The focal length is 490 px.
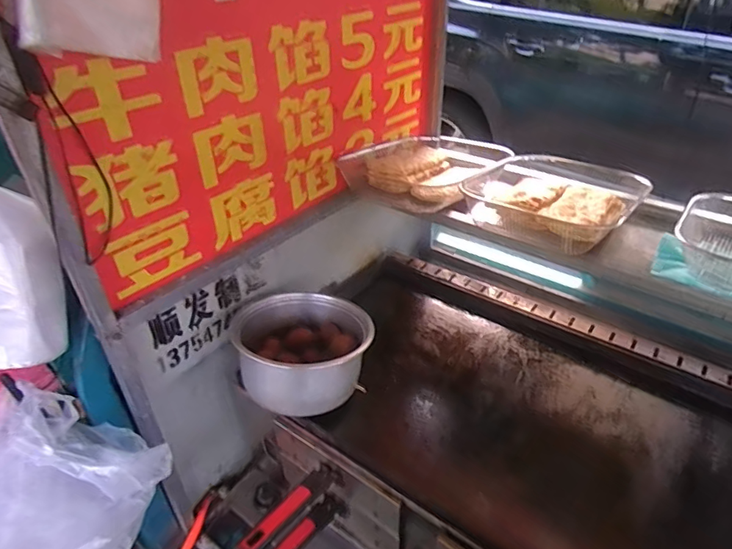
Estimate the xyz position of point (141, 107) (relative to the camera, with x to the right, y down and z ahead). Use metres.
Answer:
(-0.298, -0.222, 0.648)

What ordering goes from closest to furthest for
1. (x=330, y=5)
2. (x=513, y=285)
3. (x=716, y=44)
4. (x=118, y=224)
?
(x=118, y=224)
(x=330, y=5)
(x=513, y=285)
(x=716, y=44)

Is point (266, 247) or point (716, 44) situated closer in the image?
point (266, 247)

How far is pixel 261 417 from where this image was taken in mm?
1112

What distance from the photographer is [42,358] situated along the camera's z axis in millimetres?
650

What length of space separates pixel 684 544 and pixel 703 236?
50.7cm

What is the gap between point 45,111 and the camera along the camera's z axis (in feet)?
1.72

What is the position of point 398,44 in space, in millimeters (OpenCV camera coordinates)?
(68, -488, 1035)

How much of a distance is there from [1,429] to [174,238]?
0.36 metres

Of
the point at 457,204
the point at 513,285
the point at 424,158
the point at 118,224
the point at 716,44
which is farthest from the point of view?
the point at 716,44

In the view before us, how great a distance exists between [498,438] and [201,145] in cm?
67.1

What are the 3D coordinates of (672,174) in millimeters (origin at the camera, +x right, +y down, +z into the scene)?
(1519, -494, 2418)

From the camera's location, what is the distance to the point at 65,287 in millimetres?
624

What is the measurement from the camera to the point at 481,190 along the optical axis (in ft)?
3.49

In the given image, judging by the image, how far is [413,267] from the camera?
1.21m

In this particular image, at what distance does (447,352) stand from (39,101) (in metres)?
0.79

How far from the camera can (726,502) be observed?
71.1 cm

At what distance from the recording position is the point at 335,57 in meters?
0.90

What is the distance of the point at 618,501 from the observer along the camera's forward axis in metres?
0.72

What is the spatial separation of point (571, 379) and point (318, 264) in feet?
1.84

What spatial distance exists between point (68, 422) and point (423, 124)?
37.72 inches

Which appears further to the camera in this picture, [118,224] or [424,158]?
[424,158]
